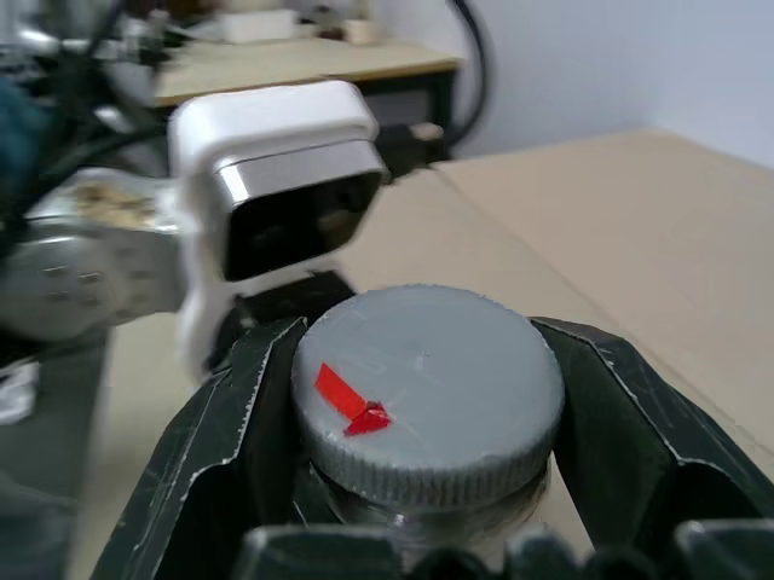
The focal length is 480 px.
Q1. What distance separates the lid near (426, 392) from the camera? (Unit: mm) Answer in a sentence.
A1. Along the camera's viewing axis, the lid near (426, 392) is 78 mm out.

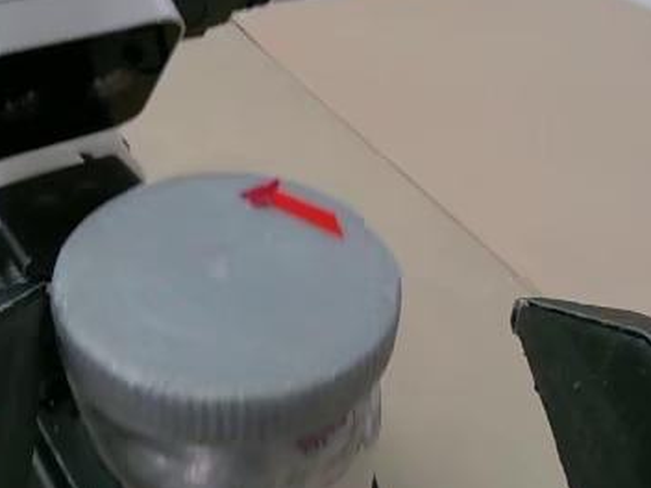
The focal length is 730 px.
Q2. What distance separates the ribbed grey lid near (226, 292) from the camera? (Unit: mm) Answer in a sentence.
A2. Along the camera's viewing axis, the ribbed grey lid near (226, 292) is 96 mm out.

